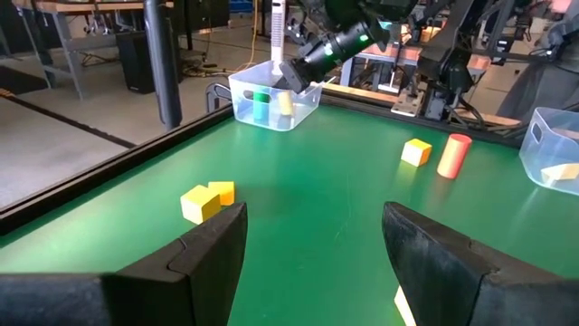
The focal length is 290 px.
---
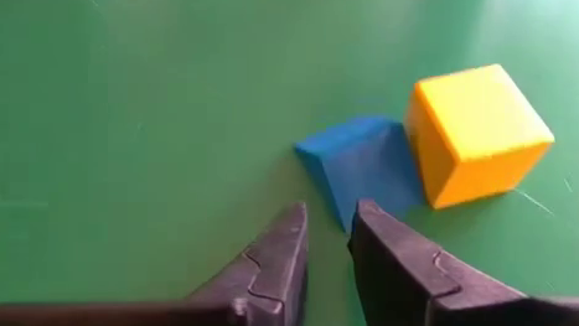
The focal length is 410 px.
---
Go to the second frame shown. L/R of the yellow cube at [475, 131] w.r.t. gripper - Right.
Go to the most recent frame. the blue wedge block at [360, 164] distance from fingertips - 1 in.
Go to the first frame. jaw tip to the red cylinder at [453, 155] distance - 15 in.
